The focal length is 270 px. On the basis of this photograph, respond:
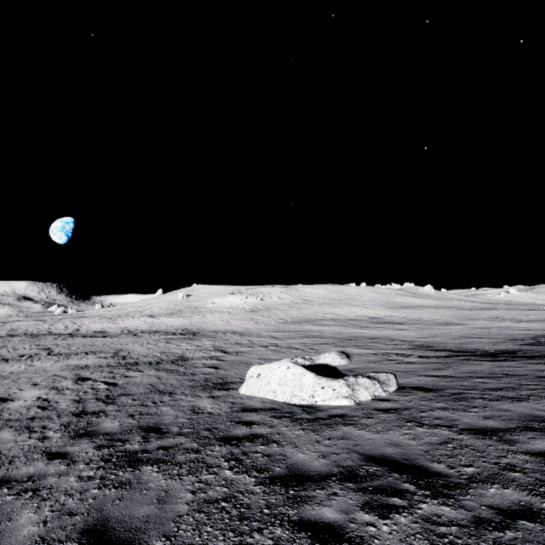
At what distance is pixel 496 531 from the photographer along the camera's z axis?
2951mm

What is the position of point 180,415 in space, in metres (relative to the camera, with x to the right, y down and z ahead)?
(-2.75, 4.24, 8.11)

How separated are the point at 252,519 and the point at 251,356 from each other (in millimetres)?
14960

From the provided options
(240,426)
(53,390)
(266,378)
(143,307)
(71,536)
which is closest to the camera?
(71,536)

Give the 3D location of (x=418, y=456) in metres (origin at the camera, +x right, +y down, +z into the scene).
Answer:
(2.52, 3.17, 4.70)

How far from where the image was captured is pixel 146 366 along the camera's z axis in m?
15.8

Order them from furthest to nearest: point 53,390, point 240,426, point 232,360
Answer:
point 232,360 → point 53,390 → point 240,426

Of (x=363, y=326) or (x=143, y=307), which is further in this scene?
(x=143, y=307)

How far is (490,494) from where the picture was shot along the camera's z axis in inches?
141

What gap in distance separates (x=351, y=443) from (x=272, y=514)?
2.48 metres

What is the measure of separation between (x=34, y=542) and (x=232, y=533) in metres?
2.43

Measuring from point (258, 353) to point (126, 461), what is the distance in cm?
1398

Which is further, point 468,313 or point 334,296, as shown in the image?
point 334,296

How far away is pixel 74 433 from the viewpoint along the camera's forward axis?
7164 millimetres

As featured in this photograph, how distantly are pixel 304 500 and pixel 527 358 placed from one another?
52.1ft

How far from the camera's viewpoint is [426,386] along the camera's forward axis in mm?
9508

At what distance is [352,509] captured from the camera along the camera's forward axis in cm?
348

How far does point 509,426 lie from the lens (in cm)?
563

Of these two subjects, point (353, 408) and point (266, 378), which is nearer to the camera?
point (353, 408)

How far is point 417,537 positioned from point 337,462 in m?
1.82

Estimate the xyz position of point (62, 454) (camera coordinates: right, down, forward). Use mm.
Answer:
(-4505, 3901, 5848)

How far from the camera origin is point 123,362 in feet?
56.5

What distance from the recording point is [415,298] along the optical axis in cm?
6856
